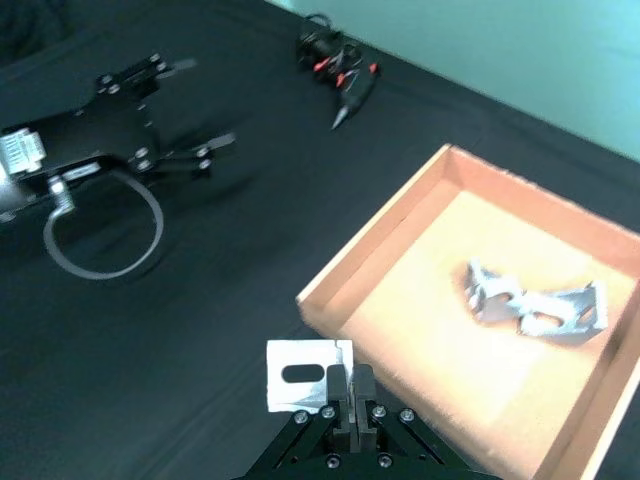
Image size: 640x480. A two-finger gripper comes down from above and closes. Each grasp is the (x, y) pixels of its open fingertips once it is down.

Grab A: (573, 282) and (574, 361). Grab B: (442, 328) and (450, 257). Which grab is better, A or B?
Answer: A

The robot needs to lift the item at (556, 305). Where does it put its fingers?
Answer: [[508, 261], [579, 360]]

